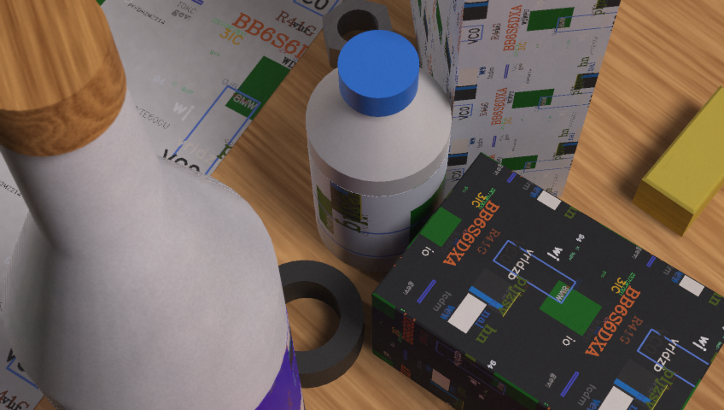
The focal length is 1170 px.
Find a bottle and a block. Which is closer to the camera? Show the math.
Bottle: at (376, 150), depth ≈ 44.2 cm
Block: at (687, 170), depth ≈ 51.8 cm
Comparison: 44.2 < 51.8
Closer: bottle
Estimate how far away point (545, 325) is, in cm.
44.0
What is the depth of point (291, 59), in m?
0.578
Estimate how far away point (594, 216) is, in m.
0.536
